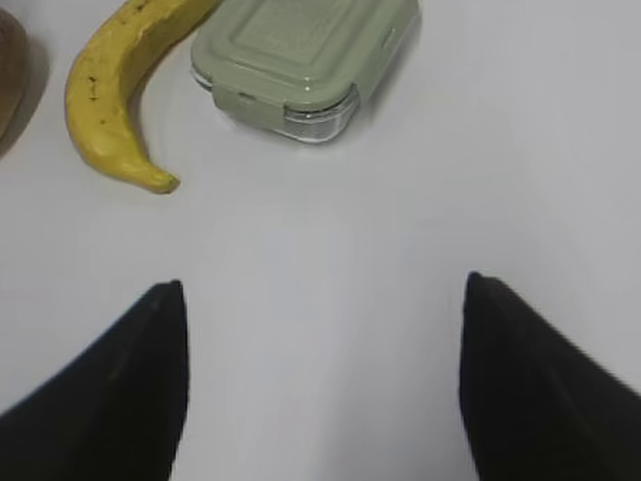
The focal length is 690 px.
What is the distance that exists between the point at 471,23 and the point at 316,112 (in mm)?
164

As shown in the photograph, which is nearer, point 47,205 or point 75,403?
point 75,403

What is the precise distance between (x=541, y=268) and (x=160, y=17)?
0.282m

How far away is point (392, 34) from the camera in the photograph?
0.398 meters

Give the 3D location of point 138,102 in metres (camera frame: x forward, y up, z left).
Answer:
(0.451, 0.090, 0.119)

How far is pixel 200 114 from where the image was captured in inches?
17.41

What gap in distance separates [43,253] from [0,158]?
0.264ft

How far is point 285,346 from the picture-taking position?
358 millimetres

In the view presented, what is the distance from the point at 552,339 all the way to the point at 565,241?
0.981ft

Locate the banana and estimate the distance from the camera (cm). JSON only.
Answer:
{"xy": [128, 75], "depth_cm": 43.4}

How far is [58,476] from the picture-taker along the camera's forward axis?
69mm

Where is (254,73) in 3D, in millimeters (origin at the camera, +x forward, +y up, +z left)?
(377, 92, 36)

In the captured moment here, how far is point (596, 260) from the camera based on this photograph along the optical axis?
0.371m

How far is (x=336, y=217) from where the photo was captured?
1.296ft

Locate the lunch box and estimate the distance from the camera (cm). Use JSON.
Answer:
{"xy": [305, 34], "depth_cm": 38.8}

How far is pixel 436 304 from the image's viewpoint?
0.365 metres

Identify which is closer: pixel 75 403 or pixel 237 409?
pixel 75 403

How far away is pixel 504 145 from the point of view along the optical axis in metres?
0.413
